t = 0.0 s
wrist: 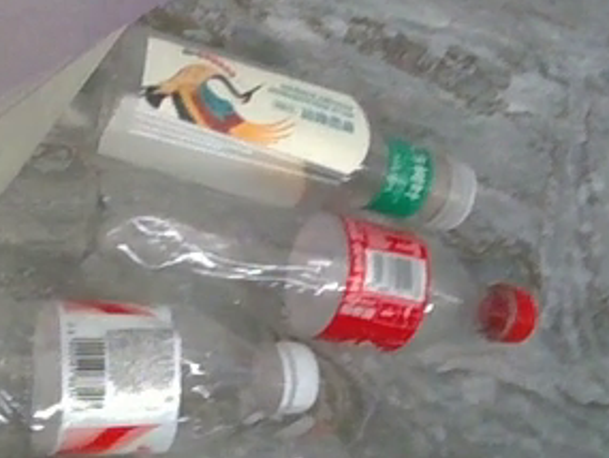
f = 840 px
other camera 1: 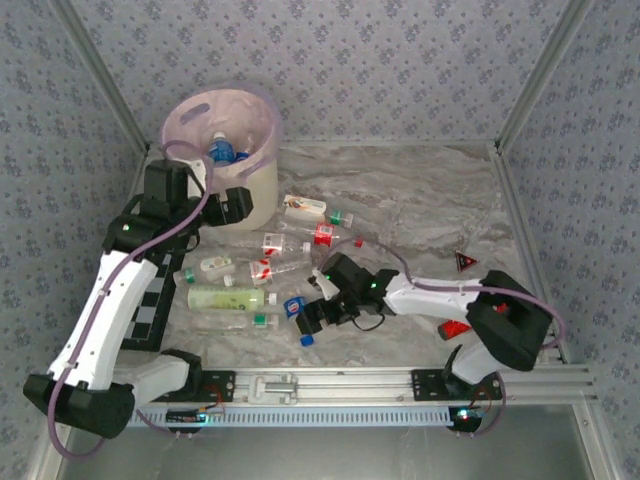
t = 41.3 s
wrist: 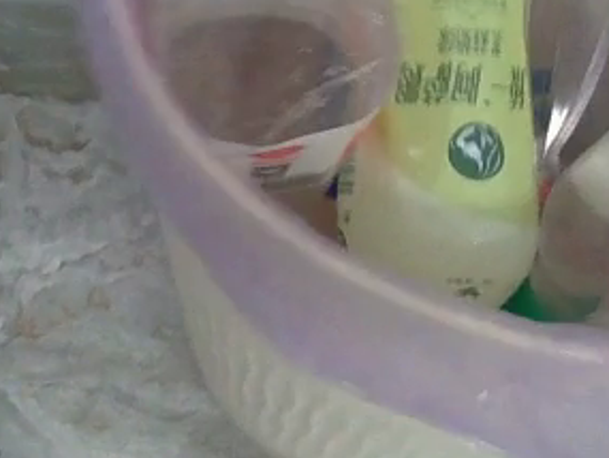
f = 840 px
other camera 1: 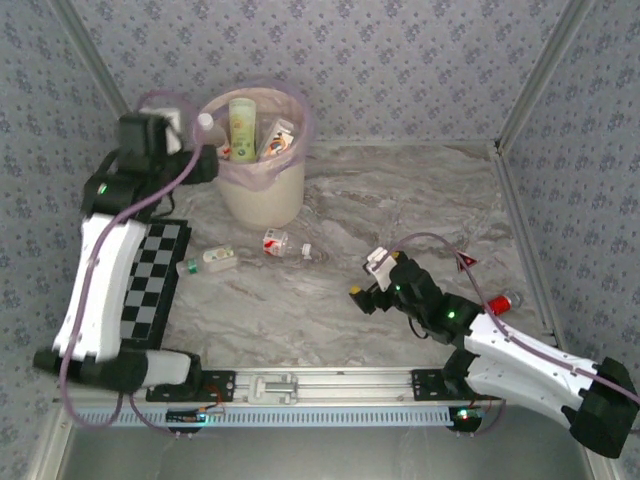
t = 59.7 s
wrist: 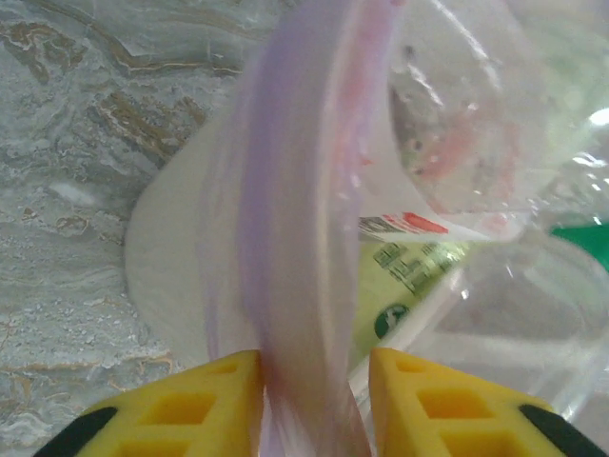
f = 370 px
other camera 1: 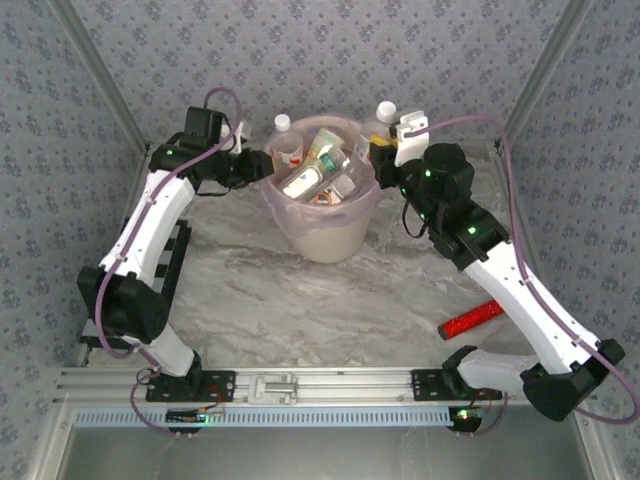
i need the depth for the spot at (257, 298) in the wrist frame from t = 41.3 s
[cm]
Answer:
about 20.9 centimetres
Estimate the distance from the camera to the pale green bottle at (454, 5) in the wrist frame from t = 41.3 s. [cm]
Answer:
about 25.3 centimetres
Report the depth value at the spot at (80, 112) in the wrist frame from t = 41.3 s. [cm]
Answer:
about 54.5 centimetres
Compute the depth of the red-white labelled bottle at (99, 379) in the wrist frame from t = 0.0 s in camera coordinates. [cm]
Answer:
about 31.8 centimetres
